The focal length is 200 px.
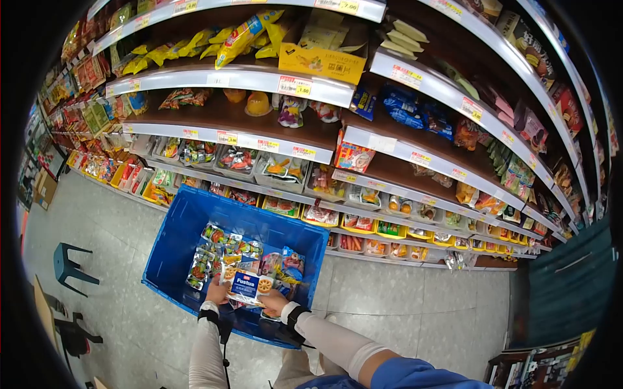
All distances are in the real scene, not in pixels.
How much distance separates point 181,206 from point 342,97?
693 mm

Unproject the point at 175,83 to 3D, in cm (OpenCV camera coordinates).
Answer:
(-38.2, -31.0, 35.0)

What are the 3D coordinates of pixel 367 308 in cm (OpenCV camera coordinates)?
(33.1, 74.9, 121.8)

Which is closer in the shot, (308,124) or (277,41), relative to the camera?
(277,41)

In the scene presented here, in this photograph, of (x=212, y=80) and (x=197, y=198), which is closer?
(x=212, y=80)

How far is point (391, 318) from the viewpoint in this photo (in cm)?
121.1

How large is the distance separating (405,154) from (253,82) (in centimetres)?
41.2

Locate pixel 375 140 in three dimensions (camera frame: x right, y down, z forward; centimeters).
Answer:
(13.9, -15.3, 46.9)

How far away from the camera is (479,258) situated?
1348 millimetres

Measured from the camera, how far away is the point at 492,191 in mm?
520

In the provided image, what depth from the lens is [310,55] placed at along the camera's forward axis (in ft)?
1.080

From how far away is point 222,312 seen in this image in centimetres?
60.3

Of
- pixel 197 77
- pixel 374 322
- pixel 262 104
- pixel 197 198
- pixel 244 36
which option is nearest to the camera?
pixel 244 36

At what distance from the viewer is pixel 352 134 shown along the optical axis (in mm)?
464

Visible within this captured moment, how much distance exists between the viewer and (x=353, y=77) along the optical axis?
1.190 ft

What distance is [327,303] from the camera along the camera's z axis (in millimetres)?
1196

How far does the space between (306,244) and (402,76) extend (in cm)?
65.7

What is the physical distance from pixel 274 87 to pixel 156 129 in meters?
0.497

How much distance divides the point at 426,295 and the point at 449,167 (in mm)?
1287

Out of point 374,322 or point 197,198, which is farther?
point 374,322

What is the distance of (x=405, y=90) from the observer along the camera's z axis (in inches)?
22.14

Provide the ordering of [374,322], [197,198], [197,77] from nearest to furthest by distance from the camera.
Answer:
[197,77] → [197,198] → [374,322]

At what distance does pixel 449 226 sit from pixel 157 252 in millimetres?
1227
